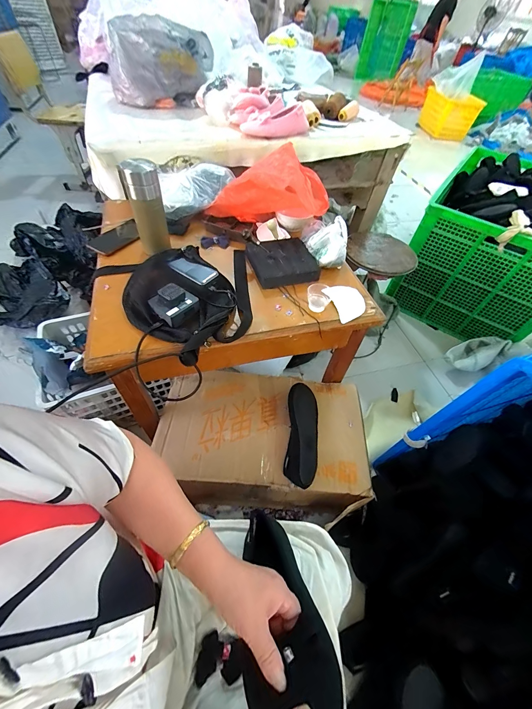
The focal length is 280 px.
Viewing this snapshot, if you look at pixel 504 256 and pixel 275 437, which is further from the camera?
pixel 504 256

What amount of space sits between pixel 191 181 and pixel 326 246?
0.438 meters

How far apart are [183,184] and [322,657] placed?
99.4cm

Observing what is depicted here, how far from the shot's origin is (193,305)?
57.1 centimetres

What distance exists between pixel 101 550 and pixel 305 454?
0.524 meters

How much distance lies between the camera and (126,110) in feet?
3.118

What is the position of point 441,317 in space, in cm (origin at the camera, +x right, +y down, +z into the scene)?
(88.4, -18.6, 141.7)

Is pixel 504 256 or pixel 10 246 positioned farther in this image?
pixel 10 246

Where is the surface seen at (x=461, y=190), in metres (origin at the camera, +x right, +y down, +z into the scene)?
(0.960, -0.803, 1.384)

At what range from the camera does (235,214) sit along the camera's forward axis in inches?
30.92

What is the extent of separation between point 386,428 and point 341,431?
40.3cm

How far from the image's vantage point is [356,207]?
1252mm

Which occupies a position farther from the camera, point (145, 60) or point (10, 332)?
point (10, 332)

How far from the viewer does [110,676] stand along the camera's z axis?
20.2cm

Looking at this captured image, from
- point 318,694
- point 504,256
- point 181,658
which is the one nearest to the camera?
point 318,694

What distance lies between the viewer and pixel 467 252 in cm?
117.6

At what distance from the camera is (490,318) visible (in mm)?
1295

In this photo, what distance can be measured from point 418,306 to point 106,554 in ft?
5.181

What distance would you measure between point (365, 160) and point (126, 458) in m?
1.204

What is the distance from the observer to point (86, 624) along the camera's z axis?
0.196 m

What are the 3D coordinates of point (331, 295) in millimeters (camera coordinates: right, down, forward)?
(151, -136, 653)

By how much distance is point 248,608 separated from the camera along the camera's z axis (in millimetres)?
302

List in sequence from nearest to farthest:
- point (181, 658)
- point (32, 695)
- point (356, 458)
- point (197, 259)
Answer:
point (32, 695) → point (181, 658) → point (197, 259) → point (356, 458)
